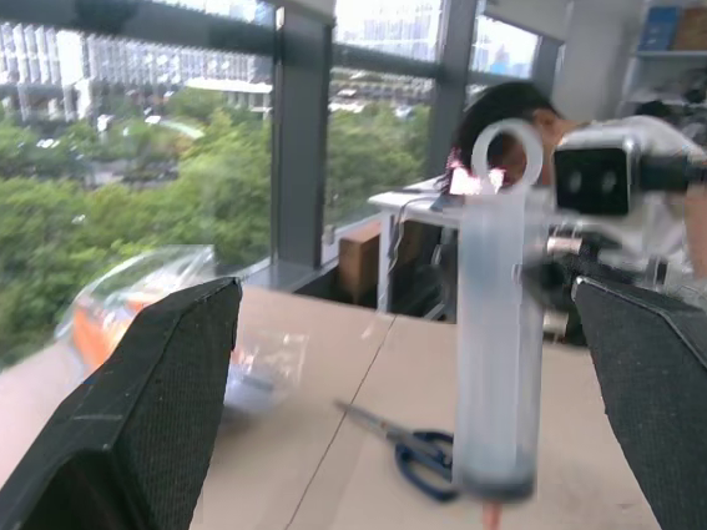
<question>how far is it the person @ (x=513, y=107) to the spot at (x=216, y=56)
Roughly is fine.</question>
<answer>30 inches.</answer>
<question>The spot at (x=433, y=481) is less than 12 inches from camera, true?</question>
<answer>No.</answer>
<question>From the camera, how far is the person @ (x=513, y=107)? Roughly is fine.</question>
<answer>41 inches.</answer>
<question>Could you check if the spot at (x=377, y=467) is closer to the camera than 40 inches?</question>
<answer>Yes.</answer>
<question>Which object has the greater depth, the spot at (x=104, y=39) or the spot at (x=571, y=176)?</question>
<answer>The spot at (x=104, y=39).</answer>
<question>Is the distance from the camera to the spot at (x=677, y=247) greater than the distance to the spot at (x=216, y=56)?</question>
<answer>No.</answer>
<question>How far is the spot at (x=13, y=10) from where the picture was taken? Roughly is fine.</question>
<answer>35 inches.</answer>
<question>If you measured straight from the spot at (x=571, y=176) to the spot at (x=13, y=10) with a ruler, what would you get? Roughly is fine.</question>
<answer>41 inches.</answer>
